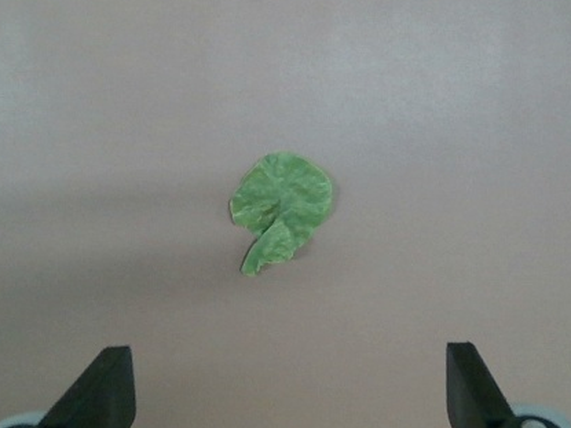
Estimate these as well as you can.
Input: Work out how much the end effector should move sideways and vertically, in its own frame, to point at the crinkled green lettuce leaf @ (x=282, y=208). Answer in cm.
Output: left: 3.5 centimetres, down: 4.9 centimetres
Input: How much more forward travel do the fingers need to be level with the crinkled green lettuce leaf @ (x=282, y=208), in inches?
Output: approx. 17.3 inches
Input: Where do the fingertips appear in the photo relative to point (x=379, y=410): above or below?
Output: above
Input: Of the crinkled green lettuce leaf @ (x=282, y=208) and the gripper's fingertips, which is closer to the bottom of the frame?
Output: the gripper's fingertips
